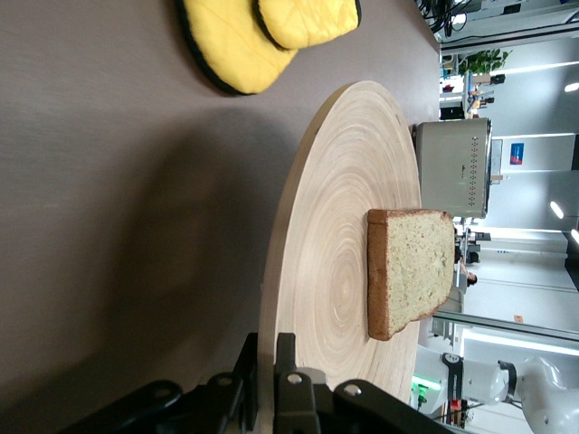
Between the point at (258,306) and the point at (177,160), the one closer to the camera is the point at (177,160).
The distance of the point at (34,16) from the point at (229,78) is about 10.0 cm.
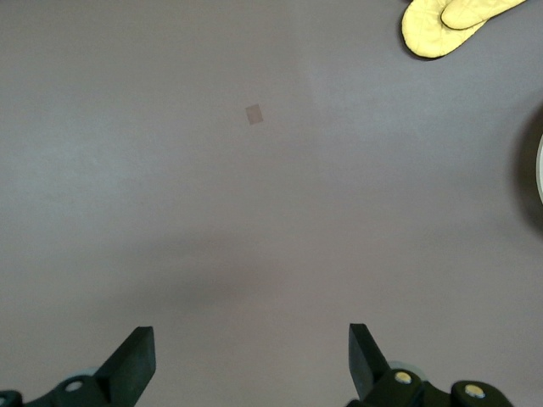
The distance of the point at (387,272) from the point at (516,165) is about 28.1 cm.
